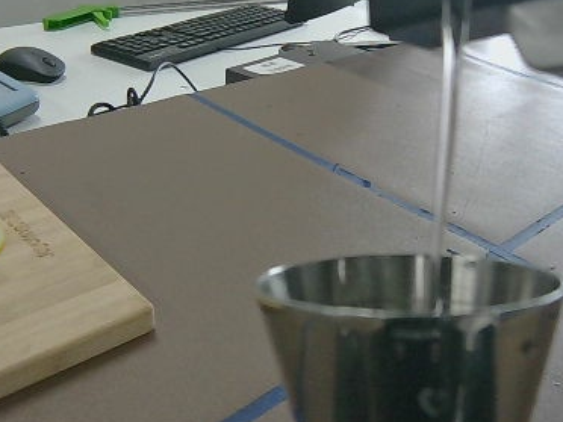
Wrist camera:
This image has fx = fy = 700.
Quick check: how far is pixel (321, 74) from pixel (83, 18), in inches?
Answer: 27.0 in.
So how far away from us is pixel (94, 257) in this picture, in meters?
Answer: 0.461 m.
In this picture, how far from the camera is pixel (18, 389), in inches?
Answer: 15.1 in.
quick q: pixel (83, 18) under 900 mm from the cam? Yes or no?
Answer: No.
